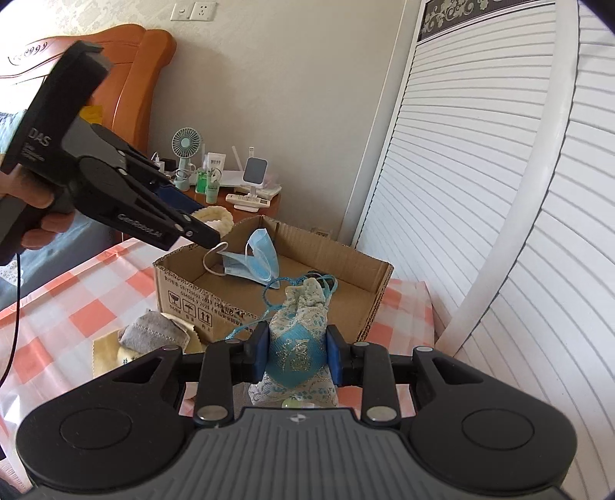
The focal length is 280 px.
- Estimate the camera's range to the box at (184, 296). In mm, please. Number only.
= 311
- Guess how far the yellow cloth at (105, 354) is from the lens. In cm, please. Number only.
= 27.0
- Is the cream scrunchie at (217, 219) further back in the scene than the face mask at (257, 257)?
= Nope.
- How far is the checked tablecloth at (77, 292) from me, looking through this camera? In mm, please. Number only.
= 337
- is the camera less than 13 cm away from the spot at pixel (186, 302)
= Nope.
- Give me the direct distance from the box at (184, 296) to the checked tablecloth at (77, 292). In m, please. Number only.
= 0.205
